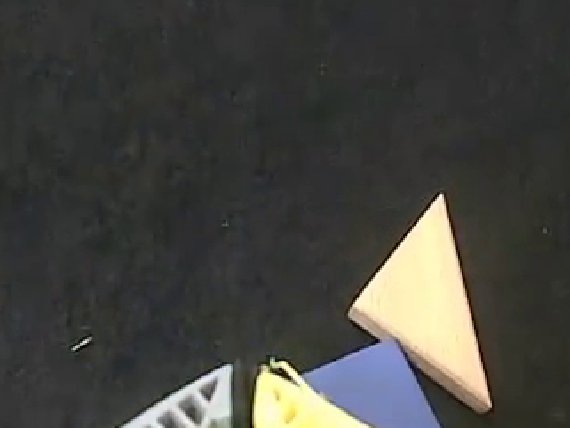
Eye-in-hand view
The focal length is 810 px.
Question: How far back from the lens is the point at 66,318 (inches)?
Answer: 6.7 inches

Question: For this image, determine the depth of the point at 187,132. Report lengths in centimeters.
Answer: 19.2 centimeters

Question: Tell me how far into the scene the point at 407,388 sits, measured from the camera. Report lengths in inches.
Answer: 6.3 inches

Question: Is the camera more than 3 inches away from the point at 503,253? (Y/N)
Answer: Y

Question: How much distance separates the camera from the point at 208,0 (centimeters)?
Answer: 21.0 centimeters

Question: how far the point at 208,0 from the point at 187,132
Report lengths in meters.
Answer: 0.039 meters

